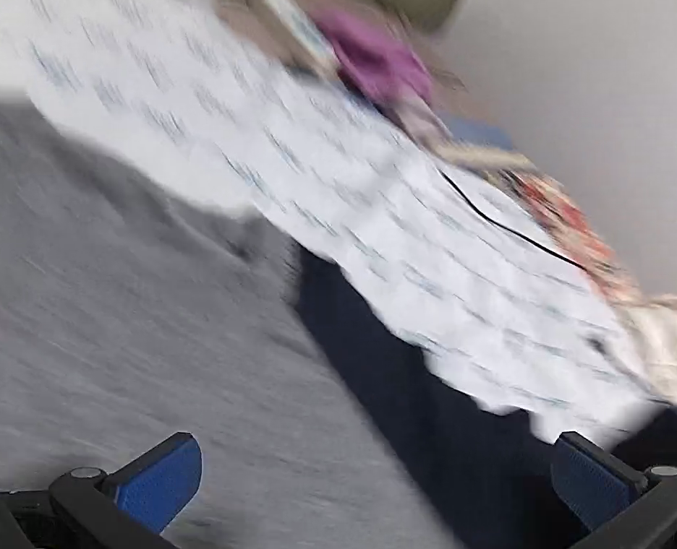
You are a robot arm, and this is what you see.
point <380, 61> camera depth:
79.9 cm.
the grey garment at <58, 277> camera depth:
19.4 cm.
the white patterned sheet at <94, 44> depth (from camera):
31.3 cm.
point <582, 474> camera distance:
10.9 cm.
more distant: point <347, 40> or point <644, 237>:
Point <644, 237>.
